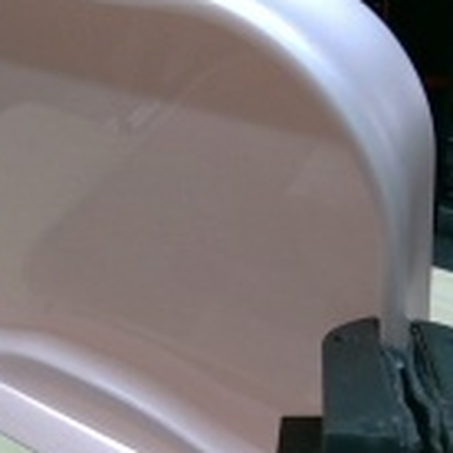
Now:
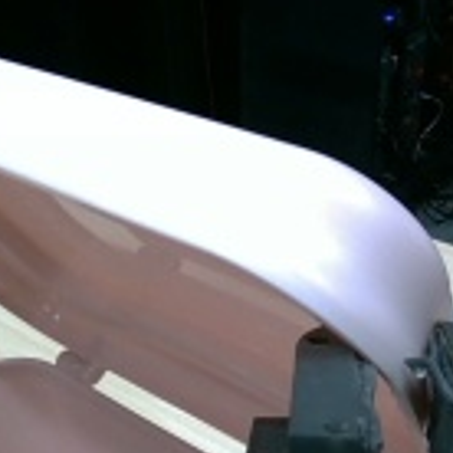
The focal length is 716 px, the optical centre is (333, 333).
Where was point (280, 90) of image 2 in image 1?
hidden
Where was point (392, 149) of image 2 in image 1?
hidden
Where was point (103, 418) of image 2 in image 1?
out of view
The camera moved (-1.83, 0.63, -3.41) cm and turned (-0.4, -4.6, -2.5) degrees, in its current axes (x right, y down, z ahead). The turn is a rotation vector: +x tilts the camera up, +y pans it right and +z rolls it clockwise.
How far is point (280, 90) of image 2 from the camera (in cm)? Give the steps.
In image 1: hidden, so can't triangulate
Estimated depth: about 178.6 cm
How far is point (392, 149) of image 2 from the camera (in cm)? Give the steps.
In image 1: hidden, so can't triangulate
Estimated depth: about 203.8 cm
